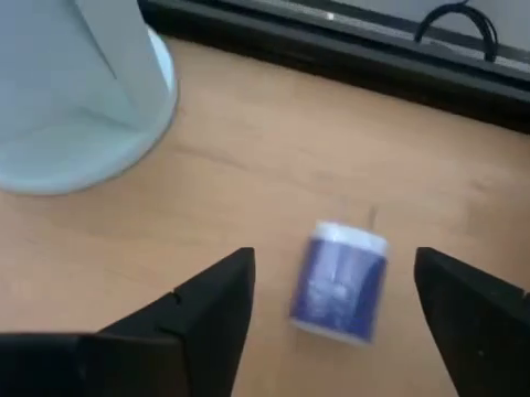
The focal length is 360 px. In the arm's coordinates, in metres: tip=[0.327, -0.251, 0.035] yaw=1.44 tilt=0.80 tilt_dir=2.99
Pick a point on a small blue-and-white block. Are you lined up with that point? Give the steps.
Small blue-and-white block: pixel (339, 279)
Going straight down, the gripper lands at: (329, 271)
Gap right in the picture ≈ 0.003 m
Gap up in the picture ≈ -0.003 m
Picture right, in the arm's axes = (cos(yaw), sin(yaw)) = (cos(1.44), sin(1.44)) = (0.130, 0.991)
Picture up, in the arm's axes = (-sin(yaw), cos(yaw)) = (-0.991, 0.130)
Move = gap right × picture right + gap up × picture up = 0.003 × (0.130, 0.991) + (-0.003) × (-0.991, 0.130) = (0.003, 0.003) m
New position = tip + move = (0.327, -0.251) + (0.003, 0.003) = (0.330, -0.248) m
Length of the move = √(0.003² + 0.003²) = 0.004 m
Lined up (within 0.02 m)? 0.004 < 0.02, so yes
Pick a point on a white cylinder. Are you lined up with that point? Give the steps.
White cylinder: pixel (50, 88)
Going straight down, the gripper lands at: (329, 271)
Gap right in the picture ≈ -0.088 m
Gap up in the picture ≈ 0.048 m
Picture right, in the arm's axes = (cos(yaw), sin(yaw)) = (cos(1.44), sin(1.44)) = (0.130, 0.991)
Picture up, in the arm's axes = (-sin(yaw), cos(yaw)) = (-0.991, 0.130)
Move = gap right × picture right + gap up × picture up = -0.088 × (0.130, 0.991) + 0.048 × (-0.991, 0.130) = (-0.059, -0.081) m
New position = tip + move = (0.327, -0.251) + (-0.059, -0.081) = (0.268, -0.332) m
Length of the move = √((-0.059)² + (-0.081)²) = 0.100 m
Lined up (within 0.02 m)? 0.100 ≥ 0.02, so no
